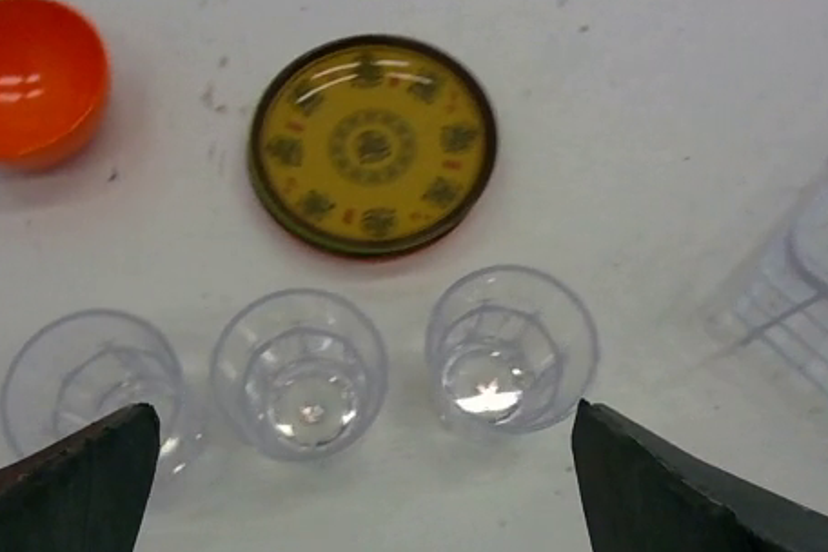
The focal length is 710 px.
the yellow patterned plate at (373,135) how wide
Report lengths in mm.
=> 151 mm.
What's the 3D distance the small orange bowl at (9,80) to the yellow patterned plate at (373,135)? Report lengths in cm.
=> 23.0 cm.
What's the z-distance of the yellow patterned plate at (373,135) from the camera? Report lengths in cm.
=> 44.6 cm.
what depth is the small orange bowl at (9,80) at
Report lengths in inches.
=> 17.3 in.
